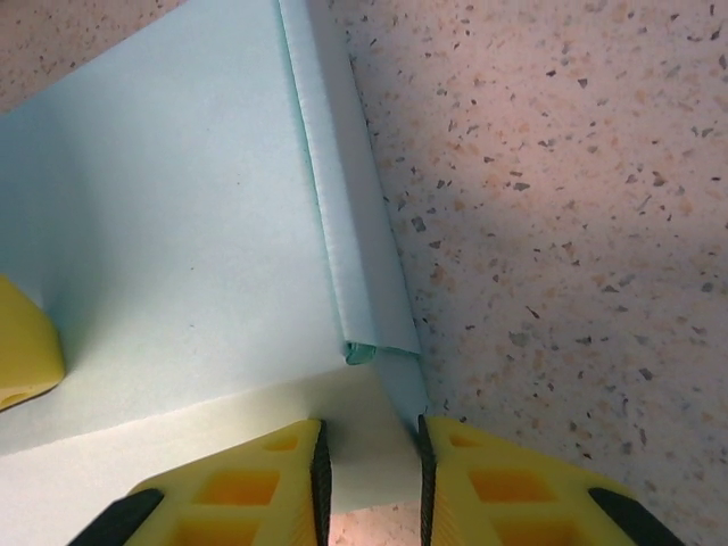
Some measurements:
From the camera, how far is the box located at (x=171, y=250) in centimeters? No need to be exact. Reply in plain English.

Roughly 10 cm from the viewpoint.

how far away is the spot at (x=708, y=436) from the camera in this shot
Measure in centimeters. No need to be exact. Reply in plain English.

The depth is 9 cm.

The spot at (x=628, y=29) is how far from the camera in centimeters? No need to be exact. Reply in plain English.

Close to 11 cm.

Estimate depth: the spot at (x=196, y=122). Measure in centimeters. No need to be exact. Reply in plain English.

11 cm or so.

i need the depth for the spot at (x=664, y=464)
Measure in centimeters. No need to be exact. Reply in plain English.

The depth is 9 cm.

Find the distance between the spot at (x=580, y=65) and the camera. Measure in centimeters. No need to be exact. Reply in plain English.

Somewhere near 12 cm.

